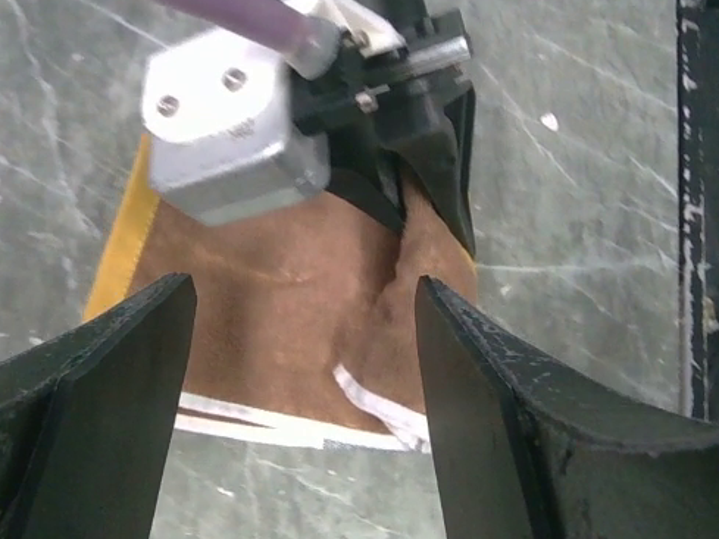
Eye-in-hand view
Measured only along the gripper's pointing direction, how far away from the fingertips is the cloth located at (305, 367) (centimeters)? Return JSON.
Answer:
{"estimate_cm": 4.9}
